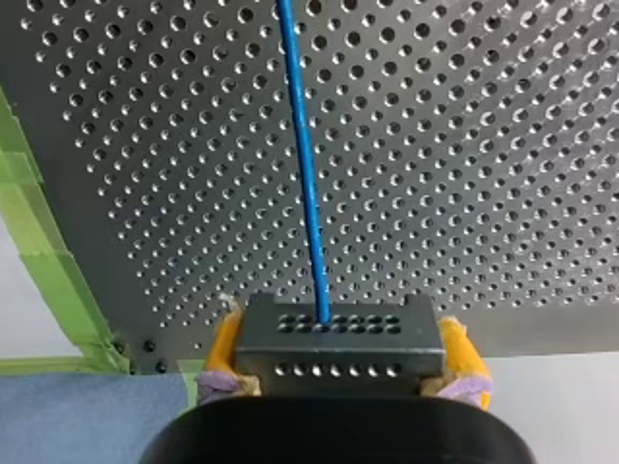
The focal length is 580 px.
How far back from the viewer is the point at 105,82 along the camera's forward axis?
0.373 meters

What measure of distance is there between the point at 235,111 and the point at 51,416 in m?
0.453

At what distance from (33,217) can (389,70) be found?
28.4 cm

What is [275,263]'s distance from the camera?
0.460 m

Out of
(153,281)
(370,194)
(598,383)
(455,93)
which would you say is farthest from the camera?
(598,383)

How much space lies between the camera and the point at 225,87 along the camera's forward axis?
37.2 centimetres

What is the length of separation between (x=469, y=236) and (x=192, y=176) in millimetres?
207

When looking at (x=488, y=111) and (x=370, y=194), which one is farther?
(x=370, y=194)

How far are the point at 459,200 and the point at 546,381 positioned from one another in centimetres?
45.7

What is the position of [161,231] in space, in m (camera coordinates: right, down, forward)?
(-0.112, -0.001, 0.446)

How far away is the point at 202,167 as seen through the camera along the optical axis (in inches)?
16.04

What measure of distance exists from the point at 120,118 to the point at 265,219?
4.71 inches

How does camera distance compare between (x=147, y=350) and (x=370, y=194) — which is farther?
(x=147, y=350)

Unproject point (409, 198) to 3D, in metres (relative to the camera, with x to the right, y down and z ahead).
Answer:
(0.071, -0.024, 0.413)

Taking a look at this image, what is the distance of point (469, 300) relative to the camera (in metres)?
0.472

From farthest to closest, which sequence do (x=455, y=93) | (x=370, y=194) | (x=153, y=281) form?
1. (x=153, y=281)
2. (x=370, y=194)
3. (x=455, y=93)

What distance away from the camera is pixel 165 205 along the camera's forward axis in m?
0.434

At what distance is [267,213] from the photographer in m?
0.431

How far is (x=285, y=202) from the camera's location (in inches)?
16.61

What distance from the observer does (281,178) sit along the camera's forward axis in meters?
0.409

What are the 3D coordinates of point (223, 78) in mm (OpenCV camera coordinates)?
(-53, -95, 366)

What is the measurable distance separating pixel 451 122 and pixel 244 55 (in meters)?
0.138

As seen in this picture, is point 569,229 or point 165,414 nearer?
point 569,229
